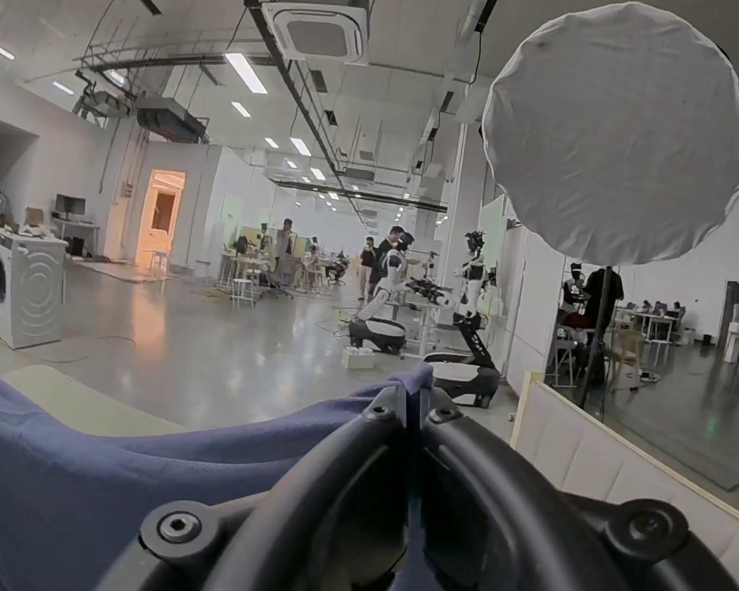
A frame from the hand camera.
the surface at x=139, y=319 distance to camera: 3.486 metres
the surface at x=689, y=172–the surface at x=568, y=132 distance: 0.379 metres
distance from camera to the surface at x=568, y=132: 0.721 metres
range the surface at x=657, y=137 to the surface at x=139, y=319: 4.670 metres
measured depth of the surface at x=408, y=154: 7.472 metres
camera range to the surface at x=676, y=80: 0.441 metres
